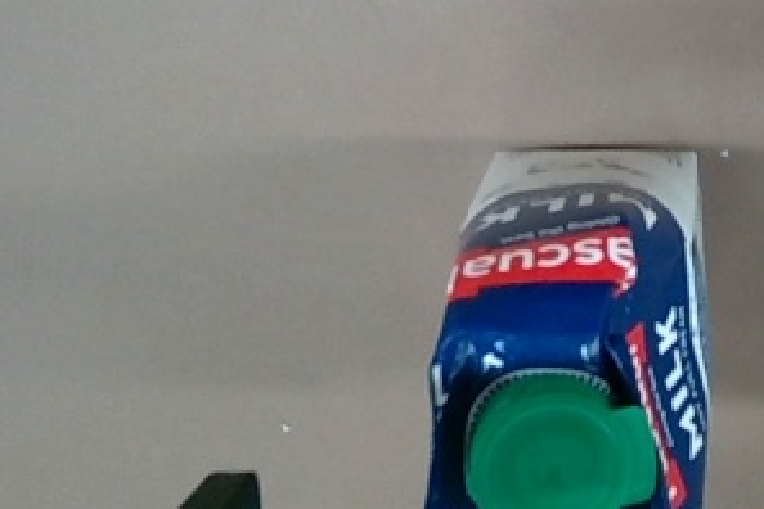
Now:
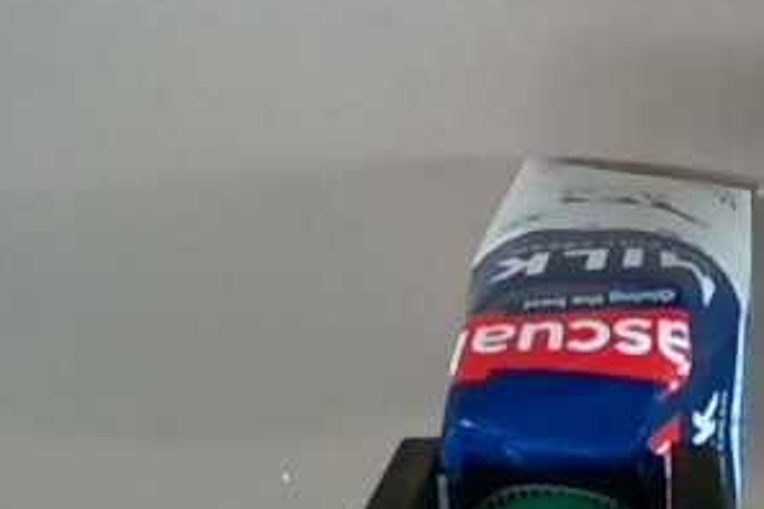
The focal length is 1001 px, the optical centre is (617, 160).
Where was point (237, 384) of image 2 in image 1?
[237, 343]
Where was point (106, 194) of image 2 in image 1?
[106, 167]
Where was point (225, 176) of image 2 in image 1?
[217, 148]
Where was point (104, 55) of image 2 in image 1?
[97, 35]
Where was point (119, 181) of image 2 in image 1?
[117, 155]
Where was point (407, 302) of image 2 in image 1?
[394, 263]
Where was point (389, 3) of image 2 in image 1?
out of view
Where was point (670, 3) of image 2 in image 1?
out of view
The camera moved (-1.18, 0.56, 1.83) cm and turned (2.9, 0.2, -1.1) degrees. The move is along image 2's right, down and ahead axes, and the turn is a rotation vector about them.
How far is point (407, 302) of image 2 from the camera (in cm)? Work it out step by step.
Match in image 1: (394, 263)
Lens distortion: small
Corrected for the turn = (394, 263) rotated by (-2.9, -0.2, 1.1) degrees = (386, 310)
Disparity in x = 386 - 407 = -21 px
Pixels from centre = 386 - 617 = -231 px
Depth = (focal length * move right - pixels from centre * move ahead) / disparity = (1001 * (-1.18) - (-231) * 1.83) / (-21) = (-1181.18 - (-422.73)) / (-21) = -758.45 / (-21) = 36.1 cm
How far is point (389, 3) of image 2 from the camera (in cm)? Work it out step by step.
Match in image 1: out of view, so can't triangulate
Depth by eye: about 34.5 cm
